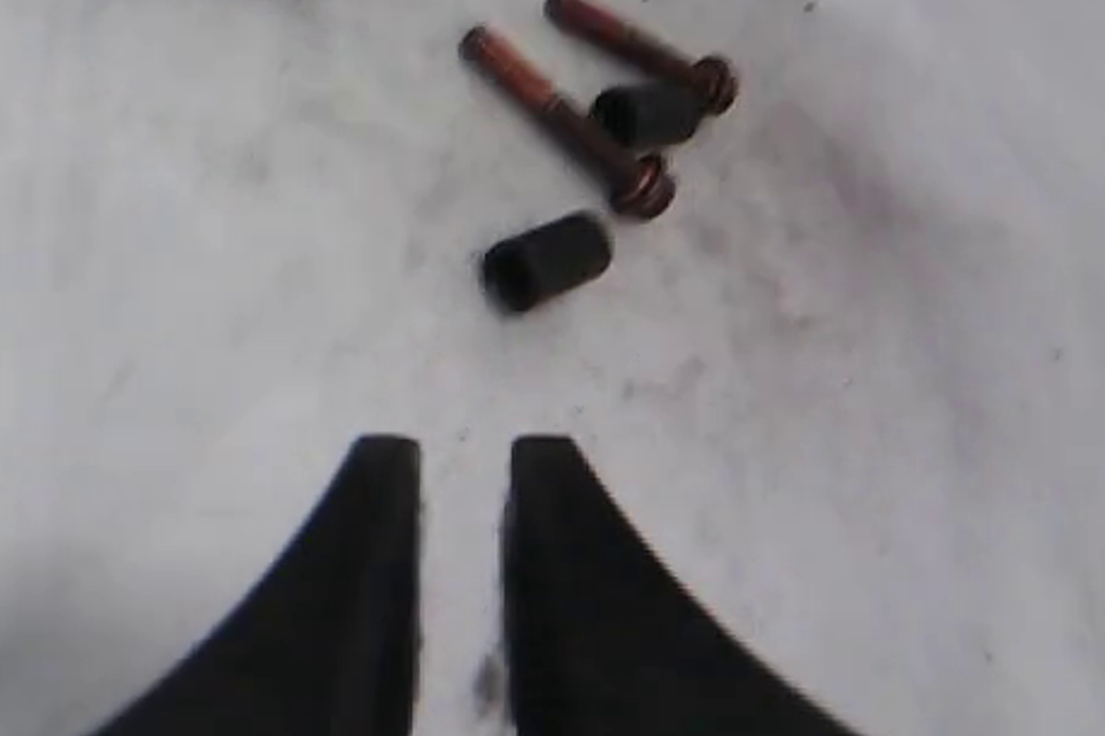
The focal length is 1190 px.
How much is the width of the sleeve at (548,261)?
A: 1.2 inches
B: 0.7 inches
B

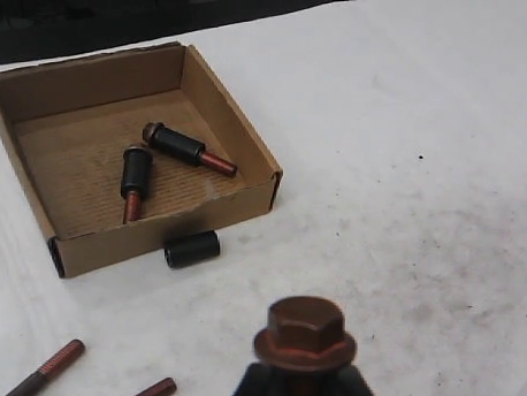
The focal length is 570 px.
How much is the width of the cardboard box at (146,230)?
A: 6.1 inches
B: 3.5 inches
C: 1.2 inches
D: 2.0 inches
A

